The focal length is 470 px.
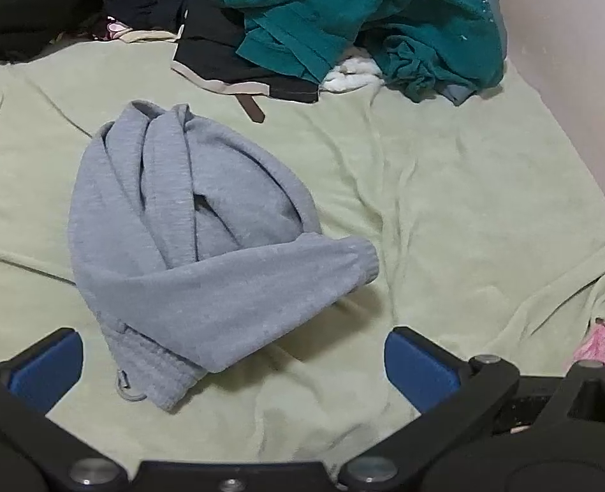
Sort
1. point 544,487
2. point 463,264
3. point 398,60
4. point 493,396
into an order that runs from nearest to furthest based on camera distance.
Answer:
point 544,487, point 493,396, point 463,264, point 398,60

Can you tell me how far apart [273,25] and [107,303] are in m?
0.558

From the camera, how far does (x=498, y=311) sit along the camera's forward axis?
65.4cm

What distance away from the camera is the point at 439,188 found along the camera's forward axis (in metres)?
0.749

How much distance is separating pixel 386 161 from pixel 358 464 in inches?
28.63

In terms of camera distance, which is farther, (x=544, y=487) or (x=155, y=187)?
(x=155, y=187)

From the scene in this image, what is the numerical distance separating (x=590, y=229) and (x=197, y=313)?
27.94 inches

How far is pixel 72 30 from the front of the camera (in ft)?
2.606

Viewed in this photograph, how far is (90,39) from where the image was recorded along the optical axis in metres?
0.811

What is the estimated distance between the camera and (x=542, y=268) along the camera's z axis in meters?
0.703

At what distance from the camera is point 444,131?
821 mm

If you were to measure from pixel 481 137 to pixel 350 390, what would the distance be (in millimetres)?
534

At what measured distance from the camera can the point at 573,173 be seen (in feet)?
2.718

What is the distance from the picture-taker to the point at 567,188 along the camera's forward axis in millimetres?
805

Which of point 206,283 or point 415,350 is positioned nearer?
point 415,350

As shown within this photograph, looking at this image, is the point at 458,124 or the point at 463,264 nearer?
the point at 463,264

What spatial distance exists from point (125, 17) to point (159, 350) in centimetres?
66.7

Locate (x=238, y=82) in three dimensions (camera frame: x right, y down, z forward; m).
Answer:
(-0.105, -0.280, 0.781)

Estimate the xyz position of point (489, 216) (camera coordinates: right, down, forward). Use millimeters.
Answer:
(307, -44, 738)

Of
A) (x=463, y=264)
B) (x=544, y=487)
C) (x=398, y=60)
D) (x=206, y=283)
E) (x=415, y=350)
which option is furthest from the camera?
(x=398, y=60)

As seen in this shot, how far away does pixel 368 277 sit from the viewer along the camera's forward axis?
0.521m

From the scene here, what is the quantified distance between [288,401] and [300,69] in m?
0.548

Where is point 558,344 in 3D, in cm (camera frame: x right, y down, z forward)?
(39.1, 15.1, 64.0)
